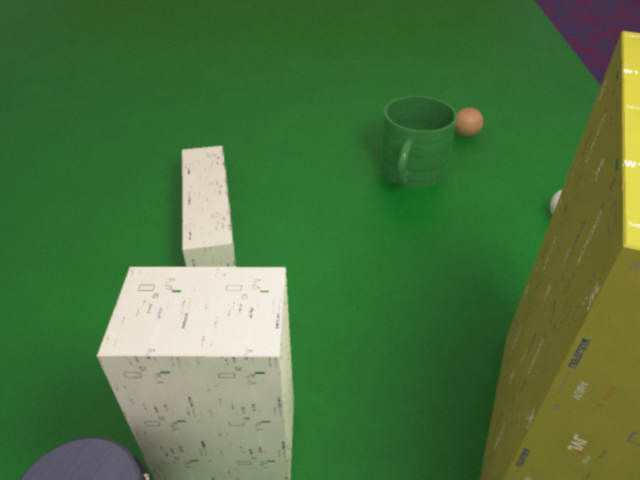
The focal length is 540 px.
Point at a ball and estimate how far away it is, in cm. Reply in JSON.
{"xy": [468, 122], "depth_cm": 74.0}
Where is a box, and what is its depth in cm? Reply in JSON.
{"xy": [204, 370], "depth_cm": 30.4}
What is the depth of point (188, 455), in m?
0.373
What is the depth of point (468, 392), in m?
0.465
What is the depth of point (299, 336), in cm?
50.9
